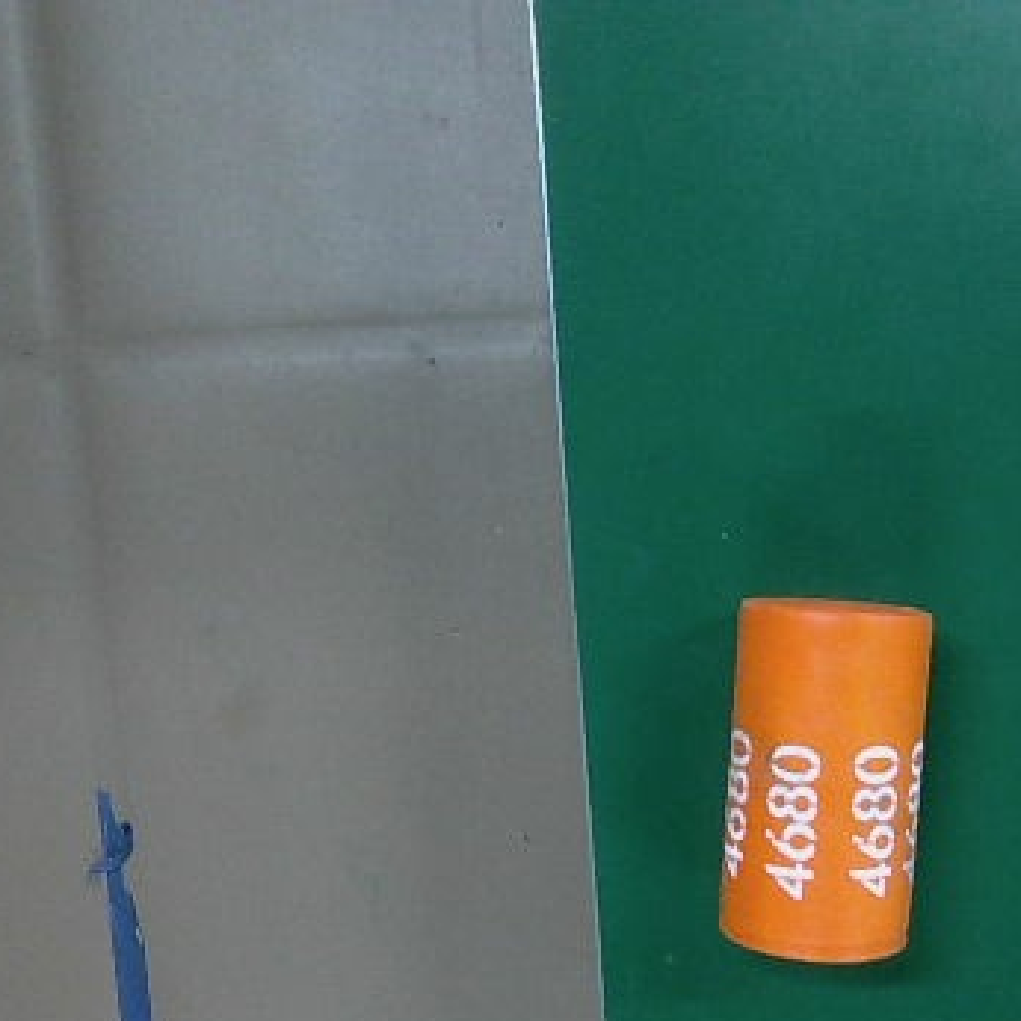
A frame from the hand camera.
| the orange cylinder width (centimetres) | 4.6 |
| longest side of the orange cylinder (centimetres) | 8.7 |
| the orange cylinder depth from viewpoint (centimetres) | 31.8 |
